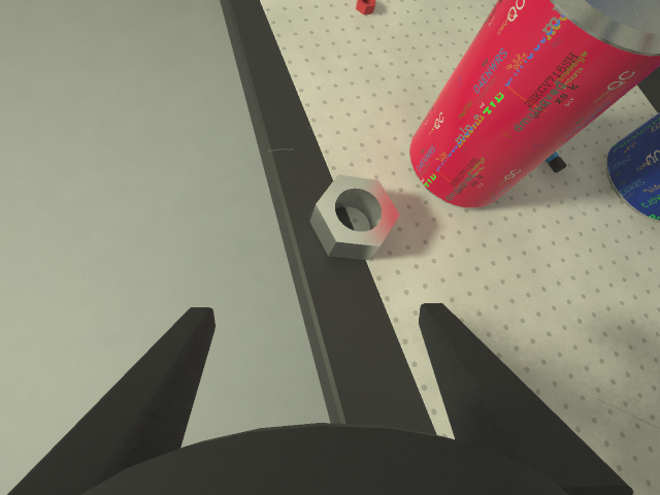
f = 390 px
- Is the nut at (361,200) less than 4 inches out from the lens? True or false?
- false
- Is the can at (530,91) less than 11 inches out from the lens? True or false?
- true
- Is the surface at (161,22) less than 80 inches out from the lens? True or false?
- true
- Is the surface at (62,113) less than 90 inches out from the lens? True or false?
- true
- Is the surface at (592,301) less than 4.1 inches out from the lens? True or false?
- false
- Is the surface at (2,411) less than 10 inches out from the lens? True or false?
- false
